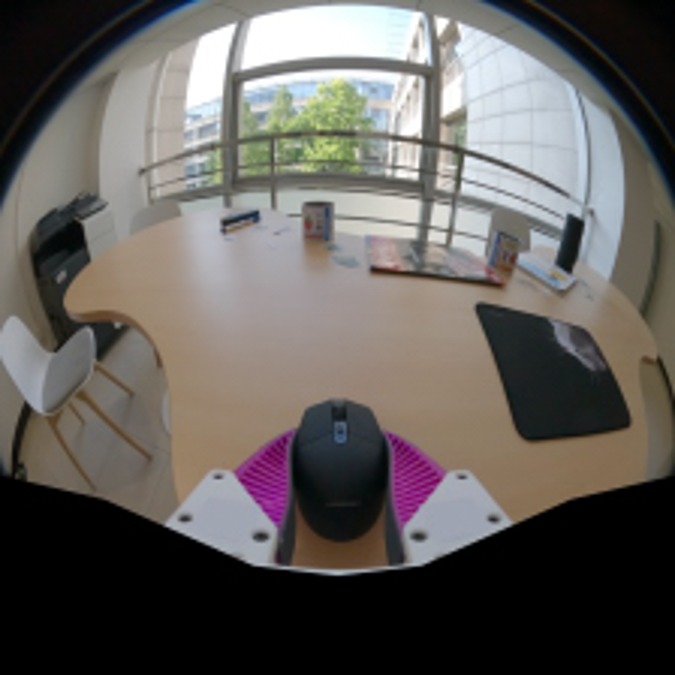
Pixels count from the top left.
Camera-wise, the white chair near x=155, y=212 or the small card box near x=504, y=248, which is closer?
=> The small card box.
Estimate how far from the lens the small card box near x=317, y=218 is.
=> About 53.2 cm.
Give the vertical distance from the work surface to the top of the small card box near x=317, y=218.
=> About 8.0 cm.
